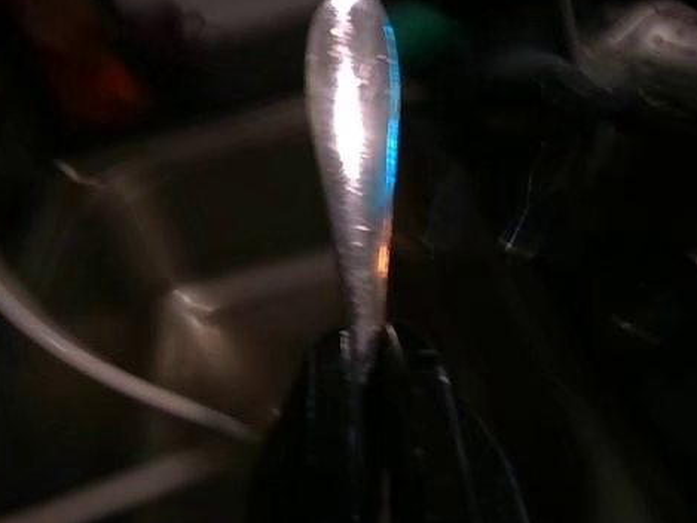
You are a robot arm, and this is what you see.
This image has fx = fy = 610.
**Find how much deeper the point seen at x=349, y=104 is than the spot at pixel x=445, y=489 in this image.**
42 millimeters

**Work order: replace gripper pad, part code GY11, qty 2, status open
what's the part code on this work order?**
The part code is GY11.

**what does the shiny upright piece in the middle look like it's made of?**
Shiny metal, by the look of it

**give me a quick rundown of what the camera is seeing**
A shiny silver piece with a rounded end sticks up in the middle, with black parts at its base. Behind it is a dim, blurry area that looks like a metal basin, with a pale curved line on the left. There are faint orange-red and green patches near the top, and the right side is mostly dark.

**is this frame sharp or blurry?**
It's blurry, and most of the scene is also very dark.

